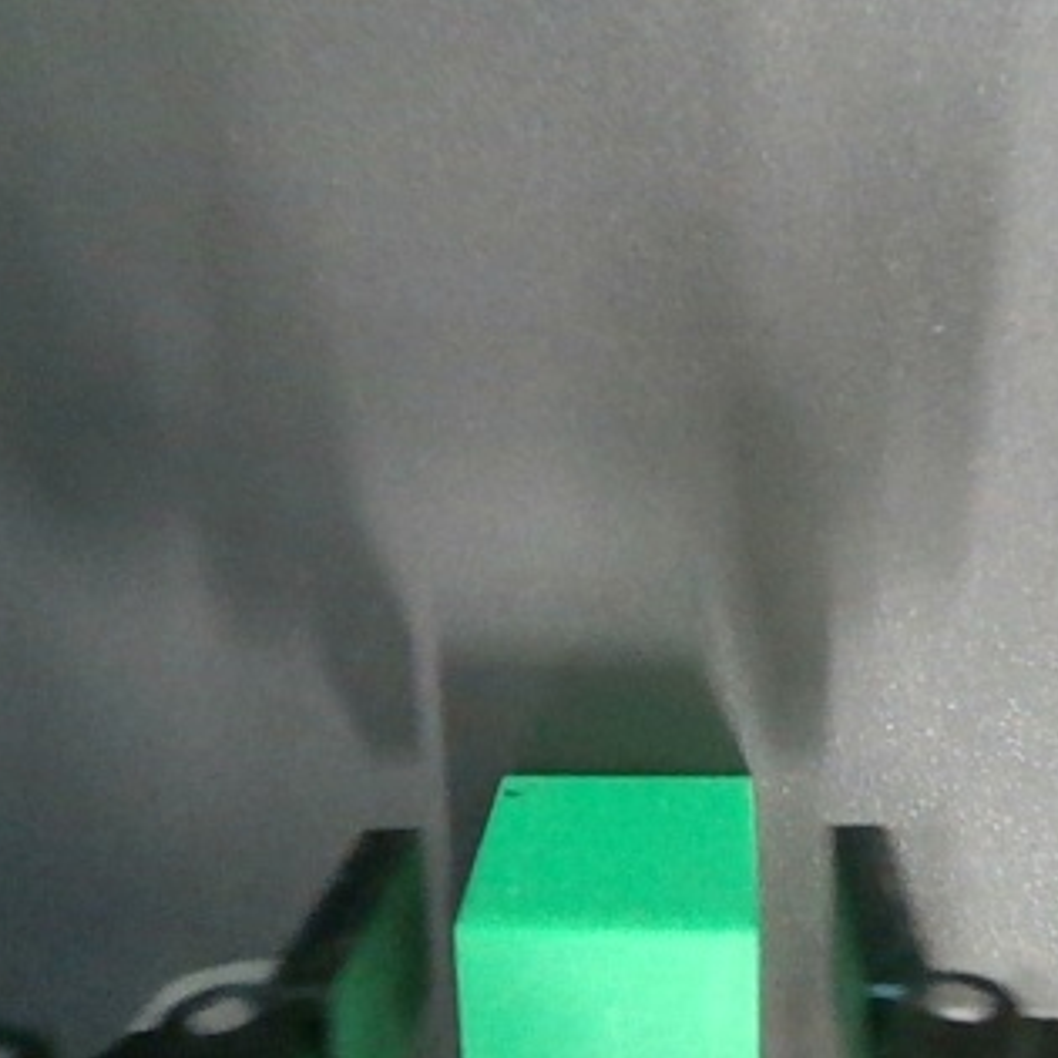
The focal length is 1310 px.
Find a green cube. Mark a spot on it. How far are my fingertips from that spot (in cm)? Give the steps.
Where the fingertips would meet: pixel (627, 953), depth: about 16.4 cm
Green cube: pixel (606, 1016), depth: about 13.6 cm
Forward = object depth - fingertip depth = 13.6 - 16.4 = -2.8 cm
Right of the fingertips: about 0.0 cm
Down from the fingertips: about -0.4 cm
Straight-line distance = sqrt(forward^2 + right^2 + down^2) = sqrt((-2.8)^2 + 0.0^2 + (-0.4)^2) = 2.8 cm
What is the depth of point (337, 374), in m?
0.163
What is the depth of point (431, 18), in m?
0.152
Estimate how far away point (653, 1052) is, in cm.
13.7
